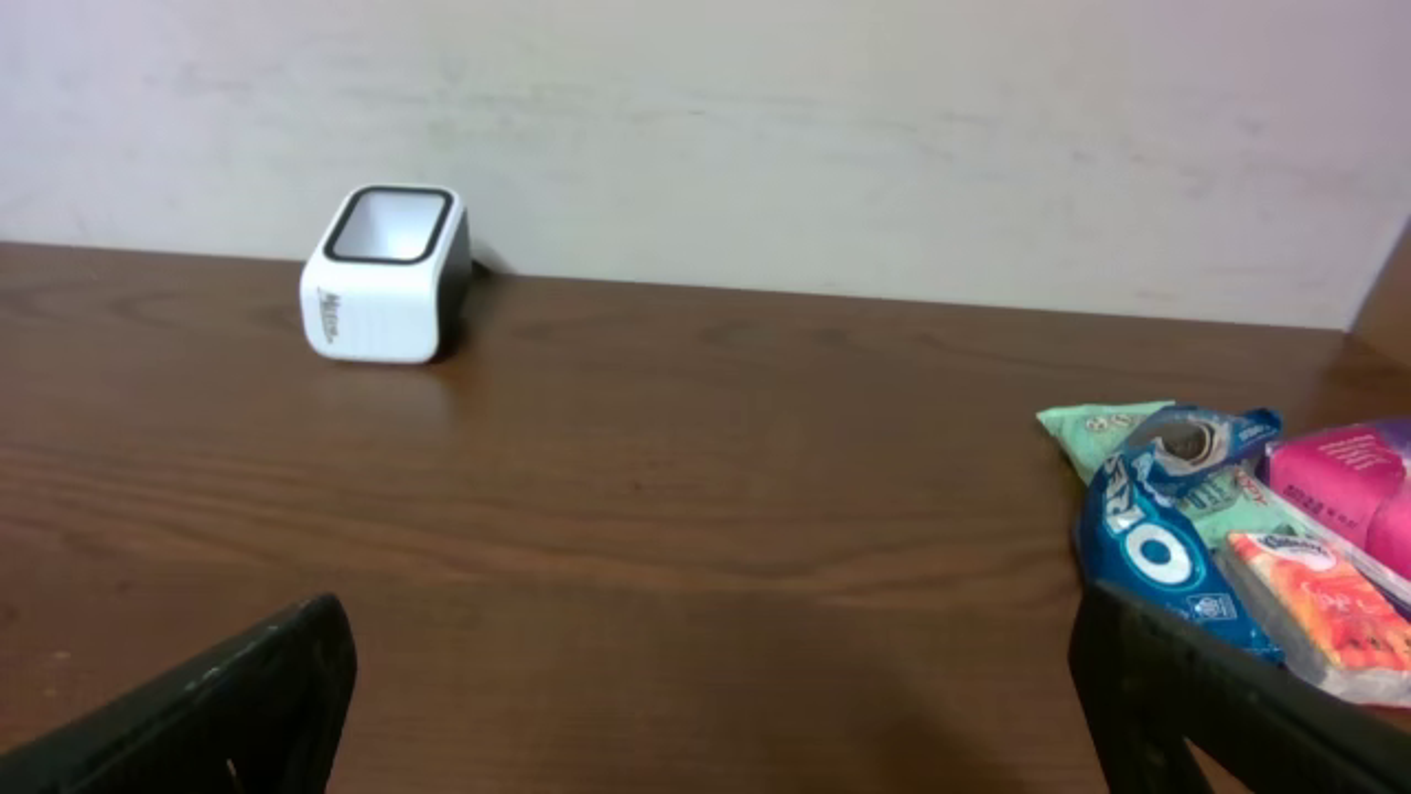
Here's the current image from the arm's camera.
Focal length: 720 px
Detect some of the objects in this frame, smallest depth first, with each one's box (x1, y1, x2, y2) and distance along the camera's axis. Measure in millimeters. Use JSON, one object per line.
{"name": "blue snack bag", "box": [1076, 450, 1283, 664], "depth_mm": 319}
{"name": "pink plastic package", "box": [1268, 419, 1411, 578], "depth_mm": 337}
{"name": "blue snack bag", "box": [1122, 406, 1281, 498], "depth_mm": 345}
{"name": "light green packet", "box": [1038, 401, 1296, 549], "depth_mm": 353}
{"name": "white square device", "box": [300, 185, 472, 364], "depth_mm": 445}

